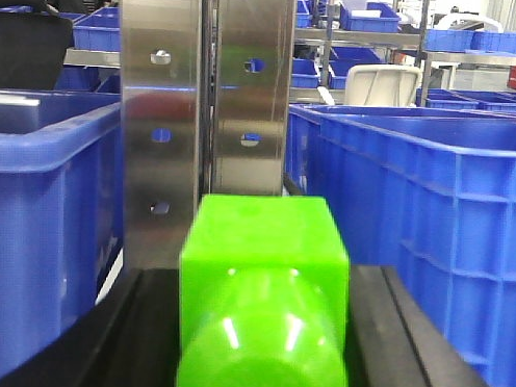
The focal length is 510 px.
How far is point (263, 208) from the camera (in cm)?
11.1
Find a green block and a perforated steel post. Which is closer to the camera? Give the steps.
Green block: at (264, 328), depth ≈ 7.9 cm
Perforated steel post: at (238, 100), depth ≈ 31.5 cm
Comparison: 7.9 < 31.5
Answer: green block
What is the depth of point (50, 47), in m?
2.33
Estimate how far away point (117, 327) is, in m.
0.09
